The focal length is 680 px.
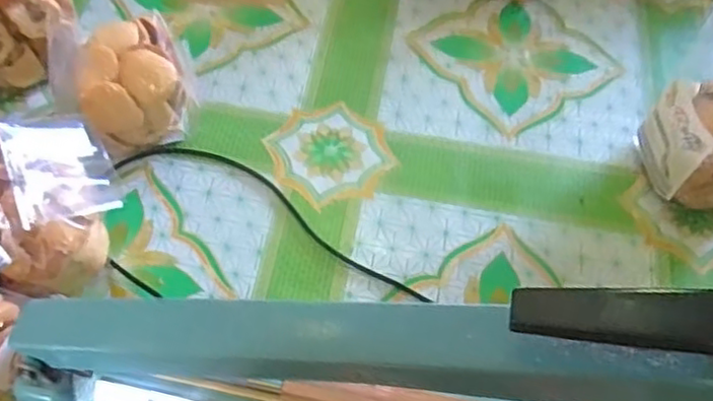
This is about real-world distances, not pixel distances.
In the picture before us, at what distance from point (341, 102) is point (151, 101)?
17.0 cm

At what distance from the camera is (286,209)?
53.0 cm

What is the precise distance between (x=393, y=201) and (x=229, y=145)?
0.462 ft

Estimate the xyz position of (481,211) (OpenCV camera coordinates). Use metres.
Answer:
(0.095, 0.010, 0.544)

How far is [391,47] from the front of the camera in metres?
0.640

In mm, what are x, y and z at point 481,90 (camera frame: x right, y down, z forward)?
(106, -94, 622)

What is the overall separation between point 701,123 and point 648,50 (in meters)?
0.192

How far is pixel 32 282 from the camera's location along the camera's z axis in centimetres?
43.0

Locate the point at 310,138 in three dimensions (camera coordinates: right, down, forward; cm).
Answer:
(-4.1, -5.0, 57.3)

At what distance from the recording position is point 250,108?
0.576 m

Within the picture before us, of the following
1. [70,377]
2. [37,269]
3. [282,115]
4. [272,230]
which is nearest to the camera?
[70,377]

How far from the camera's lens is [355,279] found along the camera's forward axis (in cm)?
49.8

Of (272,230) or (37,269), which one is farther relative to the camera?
(272,230)

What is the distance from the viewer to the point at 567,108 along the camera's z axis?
2.016ft

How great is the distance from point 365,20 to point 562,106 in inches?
7.62

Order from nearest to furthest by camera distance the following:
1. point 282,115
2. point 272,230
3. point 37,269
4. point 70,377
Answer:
point 70,377 < point 37,269 < point 272,230 < point 282,115

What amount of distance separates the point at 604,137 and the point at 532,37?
0.127 m

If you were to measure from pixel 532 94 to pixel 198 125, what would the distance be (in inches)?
11.41

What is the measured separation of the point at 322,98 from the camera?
60.2cm

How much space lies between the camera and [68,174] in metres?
0.446

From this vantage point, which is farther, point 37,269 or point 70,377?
point 37,269

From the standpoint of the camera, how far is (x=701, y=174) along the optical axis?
51.7 cm

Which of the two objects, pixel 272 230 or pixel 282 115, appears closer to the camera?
pixel 272 230
